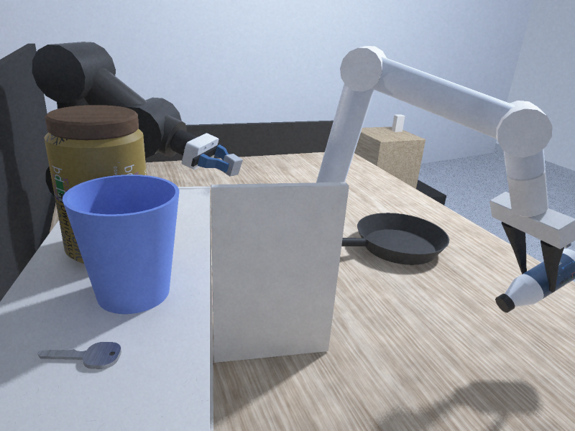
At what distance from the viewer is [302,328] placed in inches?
29.51

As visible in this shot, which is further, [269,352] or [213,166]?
[213,166]

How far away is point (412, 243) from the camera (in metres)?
1.182

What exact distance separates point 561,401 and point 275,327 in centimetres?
48.5

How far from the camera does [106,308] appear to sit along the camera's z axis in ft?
1.146

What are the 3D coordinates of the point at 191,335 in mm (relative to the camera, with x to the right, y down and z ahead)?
(-73, 92, 330)

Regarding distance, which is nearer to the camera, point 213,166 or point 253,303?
point 253,303

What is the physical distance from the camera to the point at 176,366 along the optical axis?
30.1cm

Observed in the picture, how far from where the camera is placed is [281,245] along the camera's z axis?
0.670 meters

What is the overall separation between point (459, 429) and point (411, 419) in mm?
71

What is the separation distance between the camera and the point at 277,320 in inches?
28.78

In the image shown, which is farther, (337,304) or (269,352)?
(337,304)

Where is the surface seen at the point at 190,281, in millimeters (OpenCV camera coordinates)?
(-88, 61, 395)

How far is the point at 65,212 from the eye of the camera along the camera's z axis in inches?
15.25

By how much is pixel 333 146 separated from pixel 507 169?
0.278 metres

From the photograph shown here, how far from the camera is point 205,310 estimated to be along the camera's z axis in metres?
0.359

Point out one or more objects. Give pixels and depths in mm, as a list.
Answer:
- key (89,357): 299 mm
- pan (399,238): 1209 mm
- cup (126,241): 312 mm
- bottle (536,284): 730 mm

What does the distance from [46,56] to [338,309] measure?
75.8 cm
